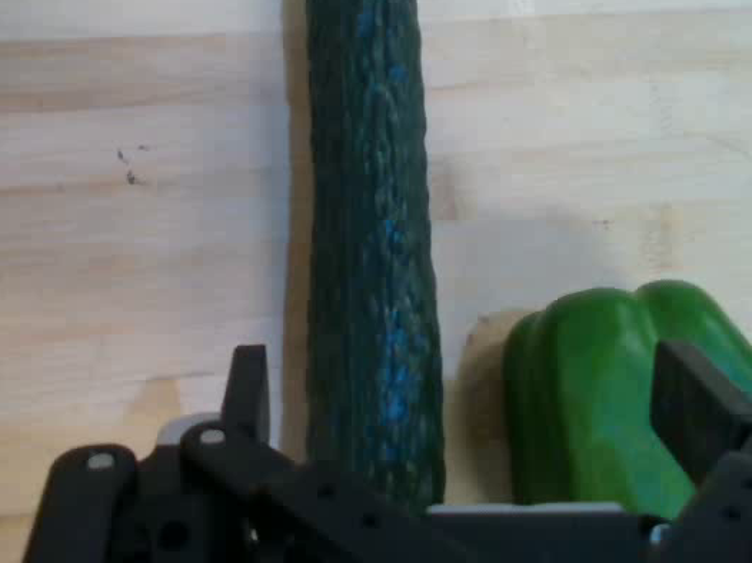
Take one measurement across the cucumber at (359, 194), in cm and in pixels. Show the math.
Real span ≈ 3.4 cm
Opposite edges: (315, 194), (428, 194)
Span in the image = 428 - 315 = 113 px
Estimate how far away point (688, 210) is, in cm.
30.5
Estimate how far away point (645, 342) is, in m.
0.234
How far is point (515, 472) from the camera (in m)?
0.257
